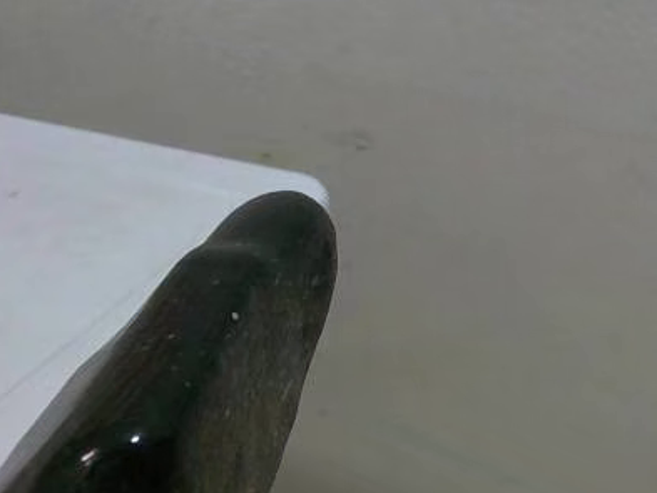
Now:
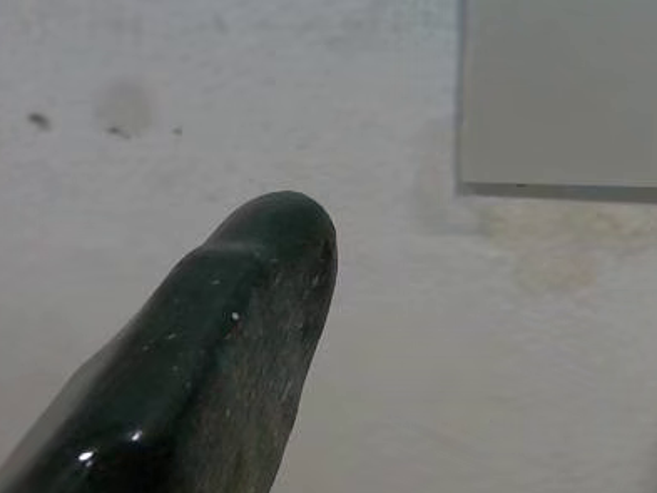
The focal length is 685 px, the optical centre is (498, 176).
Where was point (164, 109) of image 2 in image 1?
out of view
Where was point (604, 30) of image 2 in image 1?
out of view
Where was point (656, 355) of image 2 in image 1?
out of view
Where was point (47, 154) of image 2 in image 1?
out of view
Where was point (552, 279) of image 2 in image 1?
out of view
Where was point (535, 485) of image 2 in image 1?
out of view
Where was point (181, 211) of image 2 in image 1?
out of view
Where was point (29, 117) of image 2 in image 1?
out of view
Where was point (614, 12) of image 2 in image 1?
out of view
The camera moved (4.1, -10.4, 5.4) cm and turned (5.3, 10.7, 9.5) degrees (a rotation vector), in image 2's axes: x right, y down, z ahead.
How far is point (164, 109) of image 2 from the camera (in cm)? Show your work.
Match in image 1: out of view, so can't triangulate
Estimated depth ≈ 28.7 cm
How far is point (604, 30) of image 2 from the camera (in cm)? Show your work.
Match in image 1: out of view, so can't triangulate
Estimated depth ≈ 26.5 cm
